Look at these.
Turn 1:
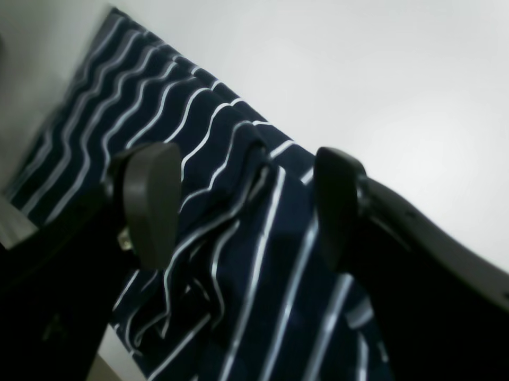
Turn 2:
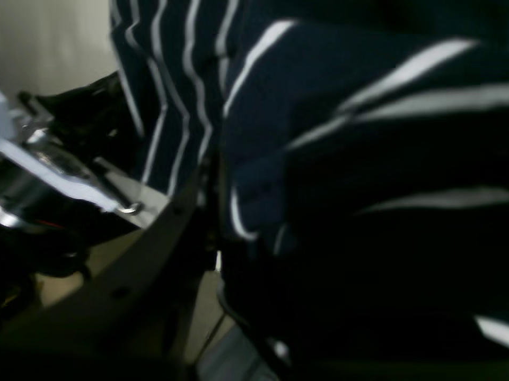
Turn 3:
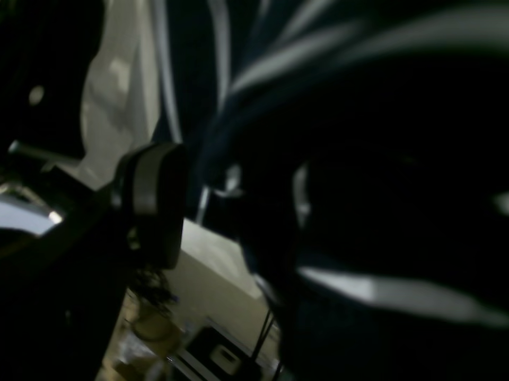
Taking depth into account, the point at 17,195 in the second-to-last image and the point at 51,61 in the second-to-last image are 8.3 in apart.
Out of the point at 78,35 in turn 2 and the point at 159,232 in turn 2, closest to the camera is the point at 159,232 in turn 2.
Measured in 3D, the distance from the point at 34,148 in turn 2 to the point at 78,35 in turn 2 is 6.6 in.
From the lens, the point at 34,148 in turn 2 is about 7.7 in away.
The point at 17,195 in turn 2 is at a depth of 8.4 in.
